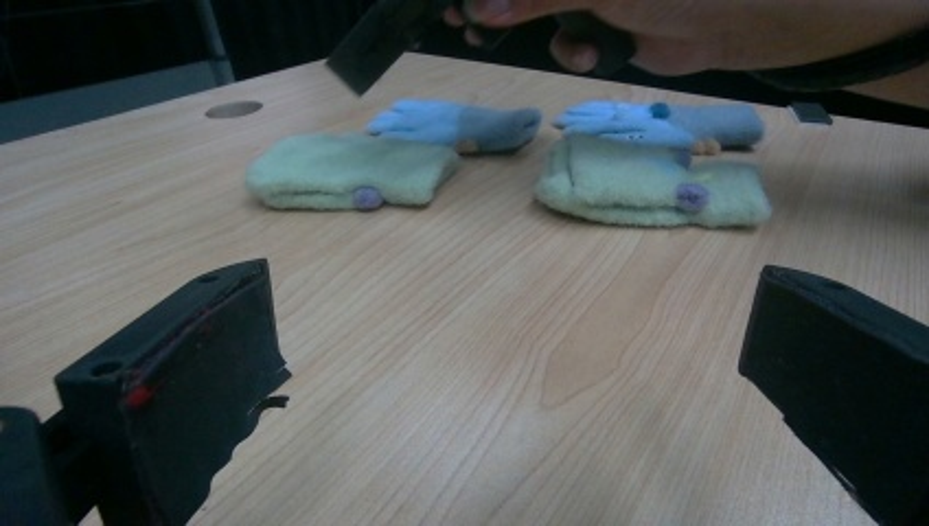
The longest visible dimension of the pale green mitten located at (614, 183) is 11.2 cm.
The segment joining the pale green mitten located at (614, 183) and the sock located at (483, 130) has a length of 11.7 cm.
